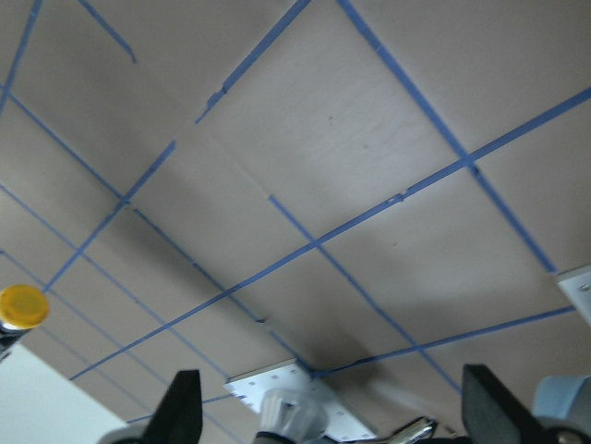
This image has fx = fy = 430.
The distance from the gripper fingertips to the round yellow cap is what? No need to be exact. Spell it out.

thirty-five centimetres

